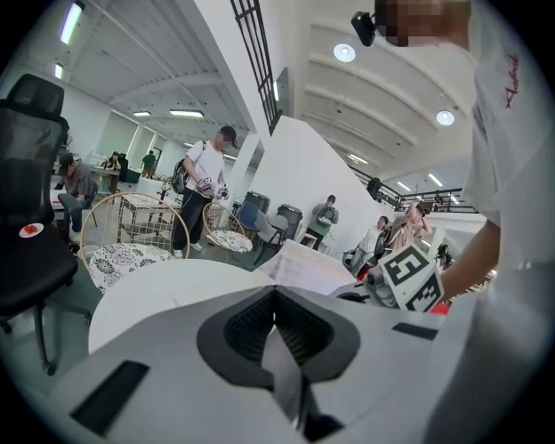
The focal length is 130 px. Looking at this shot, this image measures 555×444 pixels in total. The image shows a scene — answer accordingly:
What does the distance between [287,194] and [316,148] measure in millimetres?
1595

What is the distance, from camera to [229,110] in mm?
2438

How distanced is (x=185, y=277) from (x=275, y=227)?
248.2 centimetres

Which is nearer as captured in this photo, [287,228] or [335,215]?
[287,228]

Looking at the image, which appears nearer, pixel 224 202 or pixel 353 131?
pixel 224 202

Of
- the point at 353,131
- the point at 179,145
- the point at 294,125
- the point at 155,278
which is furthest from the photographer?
the point at 353,131

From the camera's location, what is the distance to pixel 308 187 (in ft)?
11.703

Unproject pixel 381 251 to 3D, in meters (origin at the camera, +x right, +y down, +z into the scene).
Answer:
(1.260, 0.360, 1.393)

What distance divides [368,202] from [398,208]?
2977mm

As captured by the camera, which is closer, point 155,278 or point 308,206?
point 155,278

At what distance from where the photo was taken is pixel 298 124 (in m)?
3.469

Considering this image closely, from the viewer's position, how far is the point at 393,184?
6.816 m

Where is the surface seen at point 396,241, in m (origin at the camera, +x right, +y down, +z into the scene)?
(1.400, 0.235, 1.287)

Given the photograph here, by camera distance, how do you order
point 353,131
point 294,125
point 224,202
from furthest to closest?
point 353,131
point 294,125
point 224,202

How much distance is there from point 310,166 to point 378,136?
487.2 cm

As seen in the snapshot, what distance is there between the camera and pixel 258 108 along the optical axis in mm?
2177

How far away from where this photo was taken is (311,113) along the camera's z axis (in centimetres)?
539.1

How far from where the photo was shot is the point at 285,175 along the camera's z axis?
3588mm

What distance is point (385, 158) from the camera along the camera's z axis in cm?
598.6

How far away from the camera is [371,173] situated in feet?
23.904

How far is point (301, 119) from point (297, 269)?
7848mm

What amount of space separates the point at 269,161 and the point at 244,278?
12.398ft

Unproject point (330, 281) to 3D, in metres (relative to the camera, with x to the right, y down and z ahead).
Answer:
(0.344, 0.387, 0.803)
